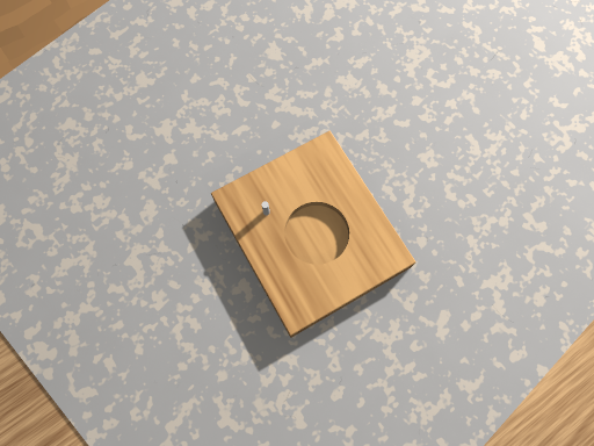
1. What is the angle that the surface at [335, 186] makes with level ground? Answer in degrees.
Approximately 0 deg.
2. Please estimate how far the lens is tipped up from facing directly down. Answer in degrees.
Approximately 17 deg.
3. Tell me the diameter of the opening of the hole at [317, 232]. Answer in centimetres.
Approximately 4 cm.
